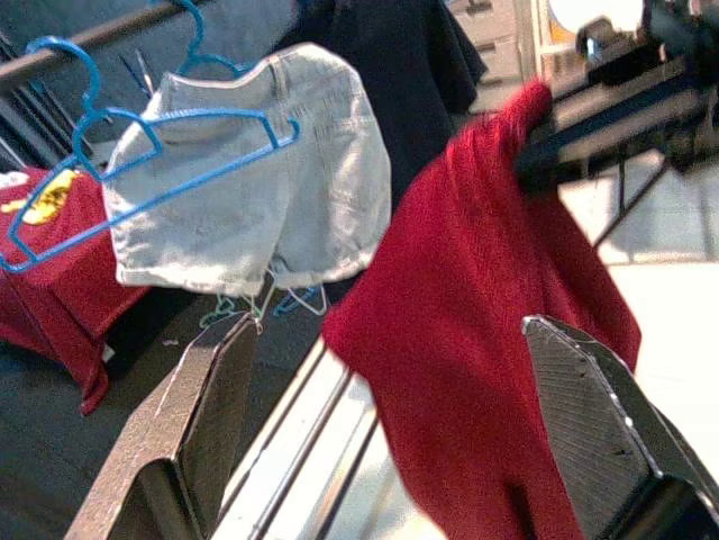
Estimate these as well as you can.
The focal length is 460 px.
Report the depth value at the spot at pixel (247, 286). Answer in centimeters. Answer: 59.1 centimeters
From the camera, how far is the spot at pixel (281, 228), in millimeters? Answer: 603 millimeters
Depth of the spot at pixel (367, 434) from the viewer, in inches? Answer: 41.1 inches
